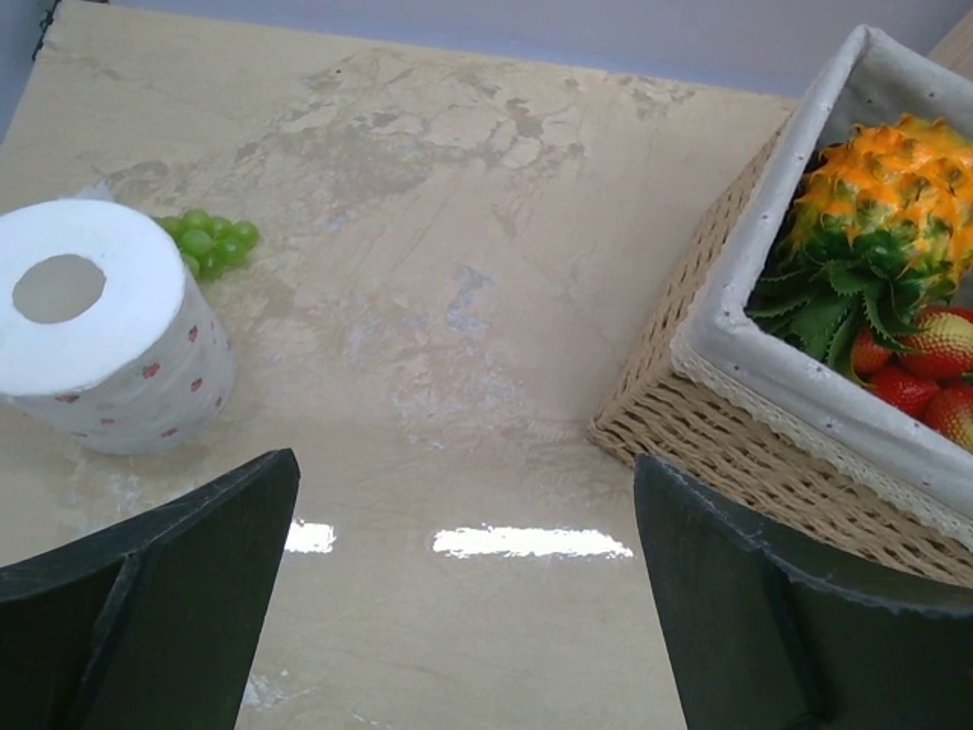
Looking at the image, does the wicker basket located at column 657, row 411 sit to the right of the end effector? yes
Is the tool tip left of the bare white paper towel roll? no
